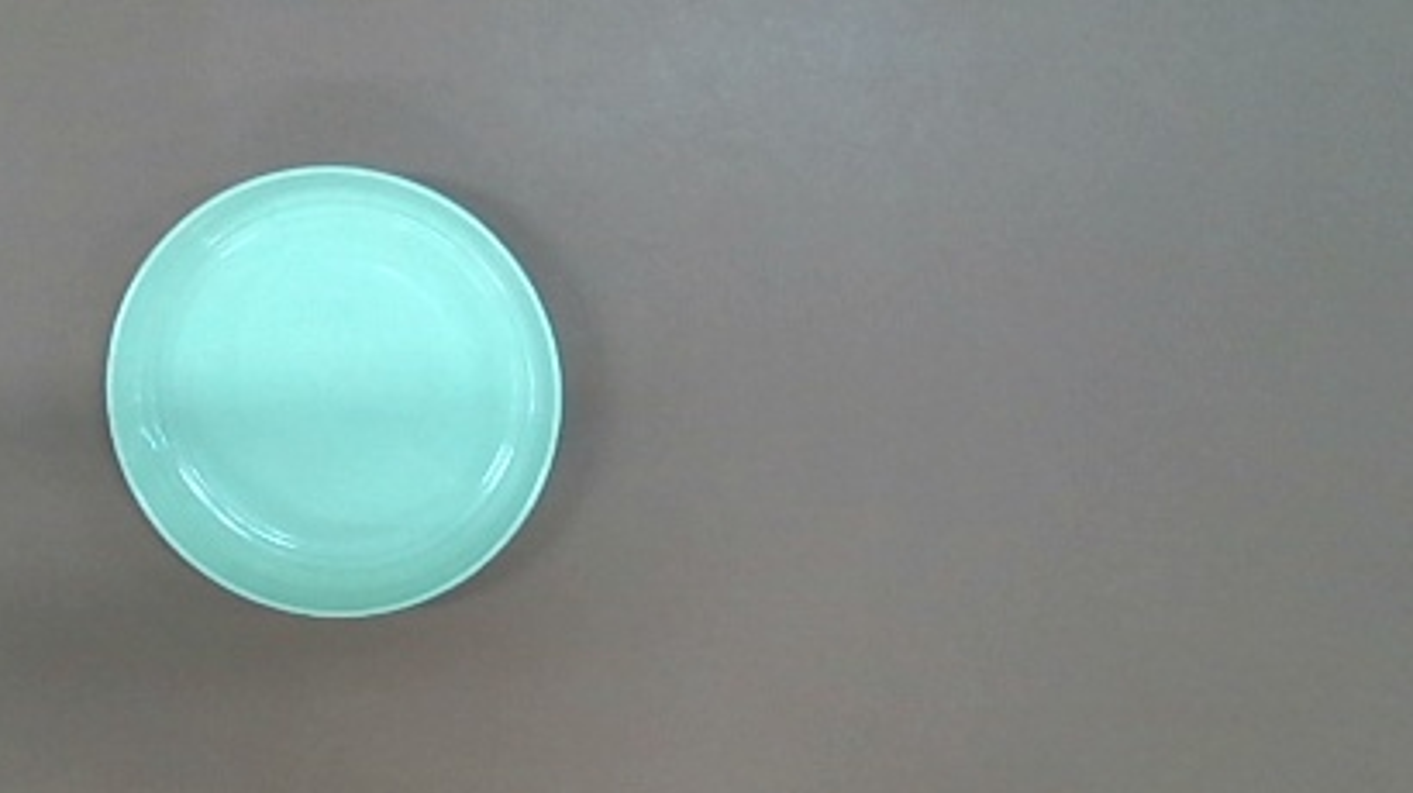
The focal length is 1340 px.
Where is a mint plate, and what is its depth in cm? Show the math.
Location: (332, 394)
Edge pixels: (172, 231), (493, 552)
Size in pixels = sqrt((493 - 172)^2 + (552 - 231)^2) = 454 px
Real size: about 19.8 cm
Distance = focal length * real size / size in pixels = 1340 * 19.8 / 454 = 58.4 cm
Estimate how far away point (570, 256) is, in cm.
59.3
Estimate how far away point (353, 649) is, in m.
0.627
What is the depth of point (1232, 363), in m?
0.595
